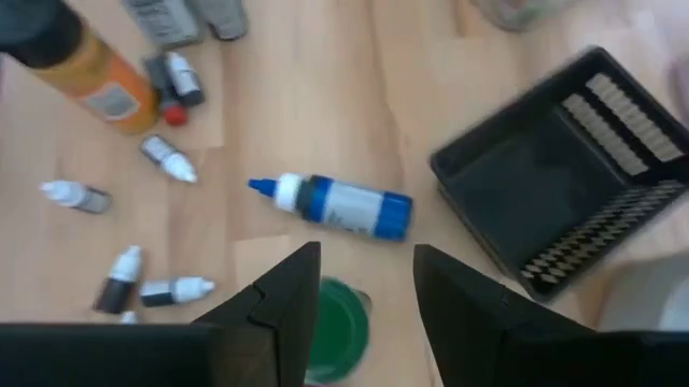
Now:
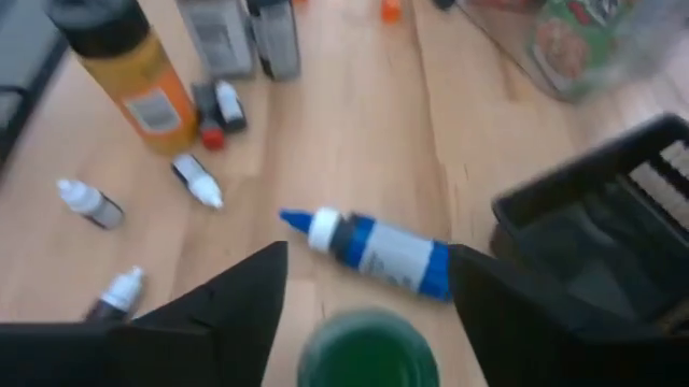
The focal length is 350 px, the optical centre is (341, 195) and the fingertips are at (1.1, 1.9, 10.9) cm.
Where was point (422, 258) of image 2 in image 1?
[375, 210]
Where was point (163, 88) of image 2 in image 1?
[115, 80]
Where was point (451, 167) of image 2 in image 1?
[401, 116]
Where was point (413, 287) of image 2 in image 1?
[369, 234]
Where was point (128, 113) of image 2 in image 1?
[87, 107]
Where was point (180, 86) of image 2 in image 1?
[131, 71]
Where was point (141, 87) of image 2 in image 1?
[94, 86]
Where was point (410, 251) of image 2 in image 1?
[364, 204]
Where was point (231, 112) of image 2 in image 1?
[187, 88]
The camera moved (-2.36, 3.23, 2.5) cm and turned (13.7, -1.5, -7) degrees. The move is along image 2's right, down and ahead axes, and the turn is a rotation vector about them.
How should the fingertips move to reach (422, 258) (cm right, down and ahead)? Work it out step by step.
Match in image 1: (375, 210)
Lens distortion: small
Without the rotation = (375, 210) rotated by (-13.7, 1.5, 7) degrees = (378, 301)
Parallax in x = 378 − 422 = -44 px
Pixels from centre = 378 − 341 = 37 px
Depth = (focal length × move right − pixels from centre × move ahead) ÷ parallax = (350 × (-2.36) − 37 × 2.5) ÷ (-44) = (-826 − 92.5) ÷ (-44) = -918.5 ÷ (-44) = 20.9 cm
Right of the camera = (x − centre x) × depth ÷ focal length = (422 − 341) × 20.9 ÷ 350 = 4.8 cm
Down from the camera = (y − centre y) × depth ÷ focal length = (258 − 195) × 20.9 ÷ 350 = 3.8 cm
Offset = (right, down, depth) − fingertips = (4.8, 3.8, 20.9) − (1.1, 1.9, 10.9) = (3.7, 1.9, 10.0) cm
Between the fingers? no
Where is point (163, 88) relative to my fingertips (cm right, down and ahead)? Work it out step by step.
Match in image 1: (115, 80)
Lens distortion: small
Without the rotation = (115, 80) rotated by (-13.7, 1.5, 7) degrees = (149, 145)
Parallax in y = 145 − 88 = 57 px
Pixels from centre = 145 − 195 = -50 px
Depth = (focal length × move down − pixels from centre × move ahead) ÷ parallax = (350 × 3.23 − (-50) × 2.5) ÷ 57 = (1130.5 − (-125)) ÷ 57 = 1255.5 ÷ 57 = 22.0 cm
Right of the camera ≈ -11.3 cm
Down from the camera ≈ -6.8 cm
Offset = (right, down, depth) − fingertips = (-11.3, -6.8, 22.0) − (1.1, 1.9, 10.9) = (-12.4, -8.7, 11.1) cm
Between the fingers? no
